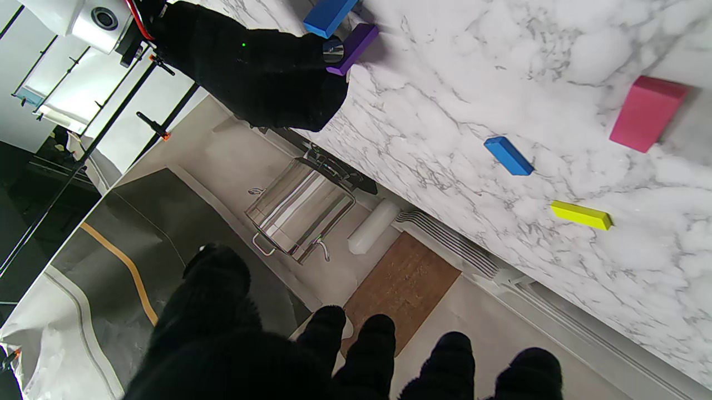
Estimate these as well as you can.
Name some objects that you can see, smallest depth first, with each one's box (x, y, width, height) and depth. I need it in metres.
pink block: [610, 76, 79, 77]; 0.137 m
yellow block: [551, 201, 61, 30]; 0.249 m
small blue block: [484, 137, 50, 39]; 0.250 m
brown wooden board: [342, 232, 118, 124]; 0.693 m
white cylinder: [348, 199, 52, 55]; 0.759 m
metal pot: [245, 158, 110, 106]; 0.855 m

